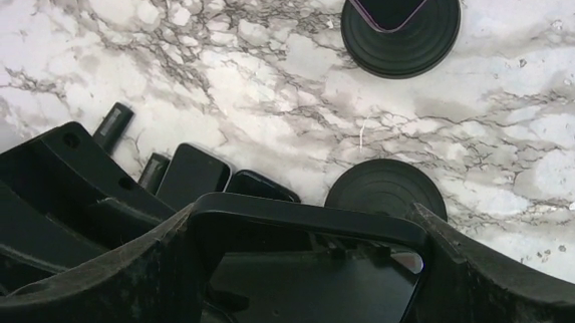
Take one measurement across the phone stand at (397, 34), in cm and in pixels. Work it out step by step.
Physical size ≈ 10.6 cm
Edge pixels: (345, 45), (458, 23)
Apparent size = sqrt((458 - 345)^2 + (45 - 23)^2) = 115 px
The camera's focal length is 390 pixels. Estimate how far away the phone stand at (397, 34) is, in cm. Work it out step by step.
Distance from the camera = focal length * physical size / apparent size = 390 * 10.6 / 115 = 35.9 cm
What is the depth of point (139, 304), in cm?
8.6
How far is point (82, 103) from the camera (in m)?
0.456
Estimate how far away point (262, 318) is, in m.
0.147
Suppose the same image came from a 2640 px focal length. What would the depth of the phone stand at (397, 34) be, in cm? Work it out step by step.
Distance from the camera = focal length * physical size / apparent size = 2640 * 10.6 / 115 = 243.3 cm
